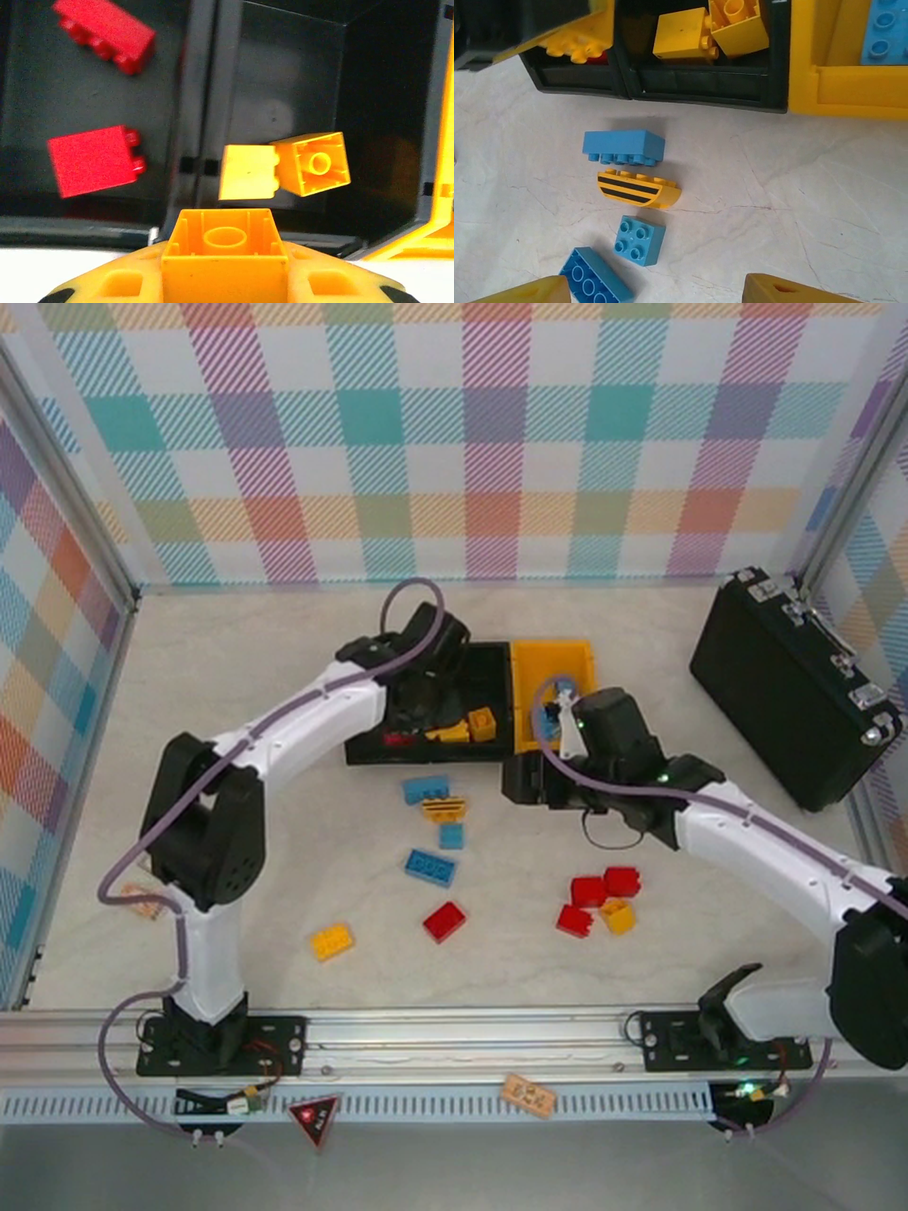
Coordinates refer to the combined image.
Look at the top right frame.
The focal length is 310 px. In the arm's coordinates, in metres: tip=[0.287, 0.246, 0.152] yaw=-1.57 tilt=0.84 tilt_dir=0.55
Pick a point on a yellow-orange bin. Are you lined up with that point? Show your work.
Yellow-orange bin: pixel (813, 62)
Going straight down, the gripper lands at: (758, 266)
Offset right in the picture ≈ 0.049 m
Offset up in the picture ≈ 0.108 m
Picture right, in the arm's axes = (cos(yaw), sin(yaw)) = (cos(-1.57), sin(-1.57)) = (0.001, -1.000)
Picture up, in the arm's axes = (-sin(yaw), cos(yaw)) = (1.000, 0.001)
Move = offset right * picture right + offset up * picture up = 0.049 * (0.001, -1.000) + 0.108 * (1.000, 0.001) = (0.108, -0.049) m
New position = tip + move = (0.287, 0.246) + (0.108, -0.049) = (0.395, 0.197) m
Length of the move = sqrt(0.108^2 + (-0.049)^2) = 0.119 m
Lined up (within 0.02 m)? 0.119 >= 0.02, so no
